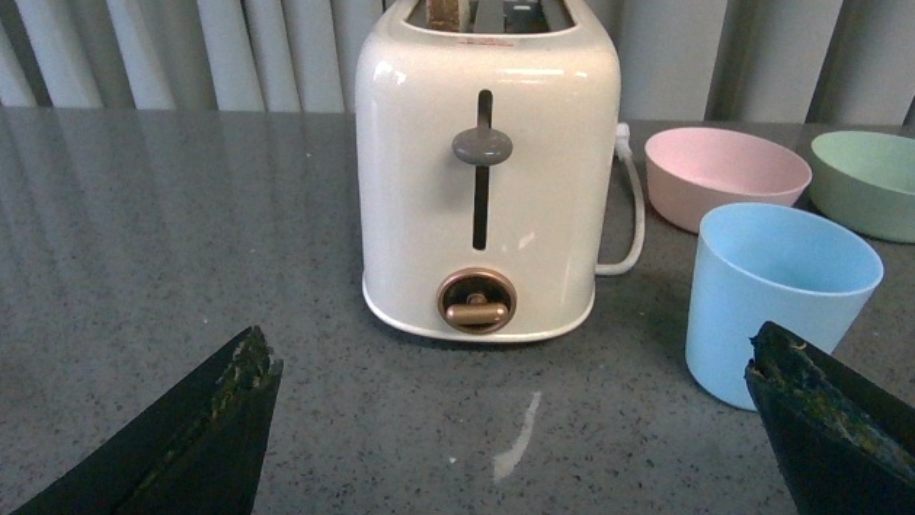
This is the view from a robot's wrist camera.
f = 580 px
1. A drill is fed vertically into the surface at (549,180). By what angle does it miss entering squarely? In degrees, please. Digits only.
89
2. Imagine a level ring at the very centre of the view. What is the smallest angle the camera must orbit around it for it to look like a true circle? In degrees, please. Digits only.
56
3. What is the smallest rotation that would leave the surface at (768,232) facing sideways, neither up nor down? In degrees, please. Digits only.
14
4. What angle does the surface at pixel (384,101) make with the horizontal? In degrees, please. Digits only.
81
